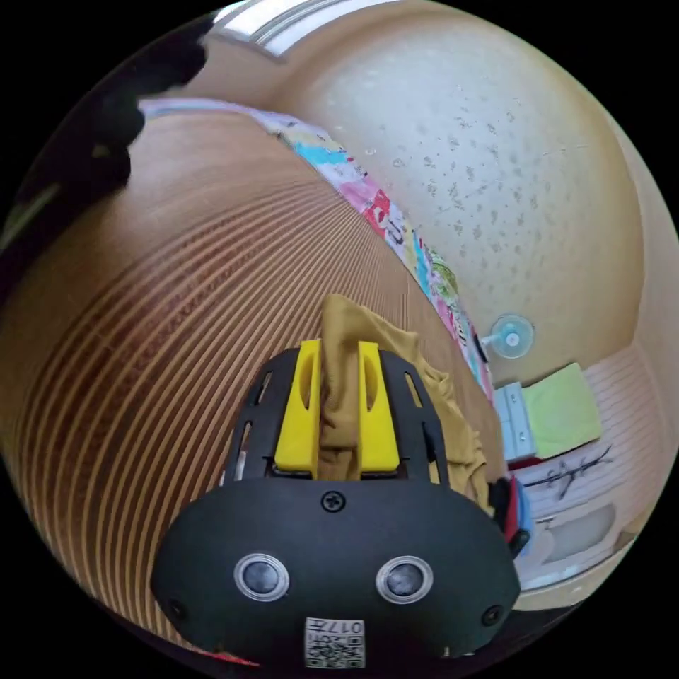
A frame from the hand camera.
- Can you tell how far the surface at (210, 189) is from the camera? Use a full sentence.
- Along the camera's viewing axis, the surface at (210, 189) is 0.165 m out.
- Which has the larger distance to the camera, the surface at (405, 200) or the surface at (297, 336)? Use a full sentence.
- Checking the surface at (405, 200) against the surface at (297, 336), the farther from the camera turns out to be the surface at (405, 200).
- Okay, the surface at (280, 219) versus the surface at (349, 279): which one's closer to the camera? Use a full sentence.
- Out of the surface at (280, 219) and the surface at (349, 279), closest to the camera is the surface at (280, 219).
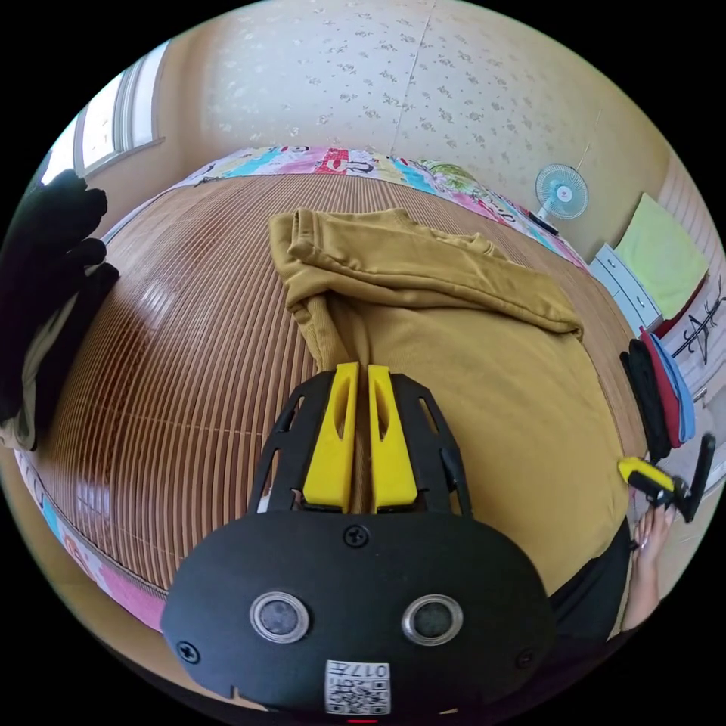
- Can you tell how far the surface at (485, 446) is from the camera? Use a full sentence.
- Along the camera's viewing axis, the surface at (485, 446) is 0.155 m out.
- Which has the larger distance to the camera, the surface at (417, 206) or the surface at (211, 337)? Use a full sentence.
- Checking the surface at (417, 206) against the surface at (211, 337), the farther from the camera turns out to be the surface at (417, 206).
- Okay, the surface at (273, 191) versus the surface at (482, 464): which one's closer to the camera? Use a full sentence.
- Out of the surface at (273, 191) and the surface at (482, 464), closest to the camera is the surface at (482, 464).
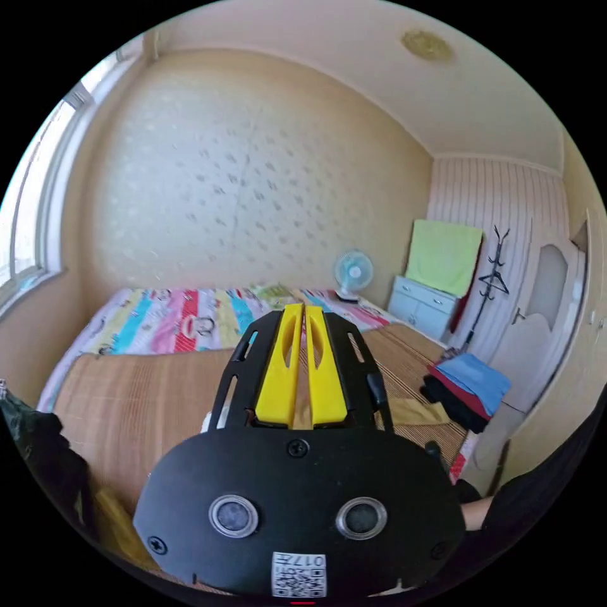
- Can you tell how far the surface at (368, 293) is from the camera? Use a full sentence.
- Along the camera's viewing axis, the surface at (368, 293) is 2.093 m out.
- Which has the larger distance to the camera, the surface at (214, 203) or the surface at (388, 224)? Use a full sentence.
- Checking the surface at (214, 203) against the surface at (388, 224), the farther from the camera turns out to be the surface at (388, 224).
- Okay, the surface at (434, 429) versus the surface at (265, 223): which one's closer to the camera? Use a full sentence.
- Out of the surface at (434, 429) and the surface at (265, 223), closest to the camera is the surface at (434, 429).
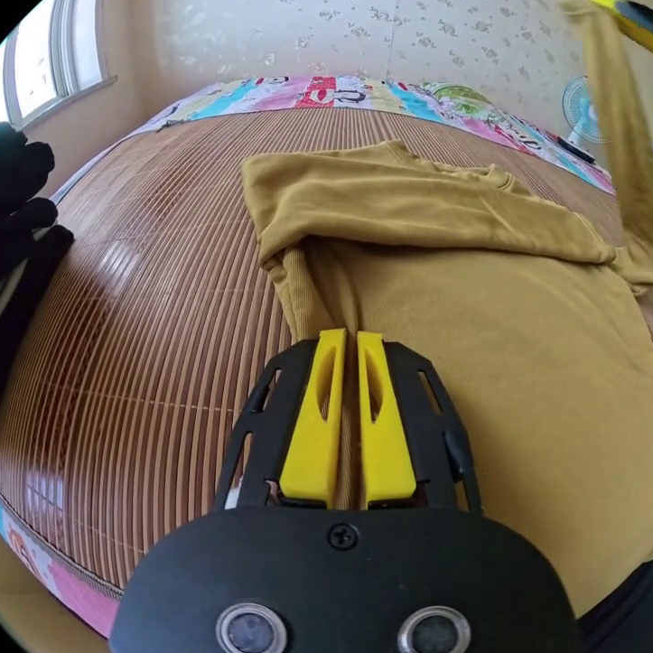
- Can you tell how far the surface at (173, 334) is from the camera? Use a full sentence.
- Along the camera's viewing axis, the surface at (173, 334) is 0.169 m out.
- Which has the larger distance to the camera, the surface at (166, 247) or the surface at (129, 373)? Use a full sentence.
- Checking the surface at (166, 247) against the surface at (129, 373), the farther from the camera turns out to be the surface at (166, 247).
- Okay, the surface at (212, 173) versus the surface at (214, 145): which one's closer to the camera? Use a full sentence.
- Out of the surface at (212, 173) and the surface at (214, 145), closest to the camera is the surface at (212, 173).
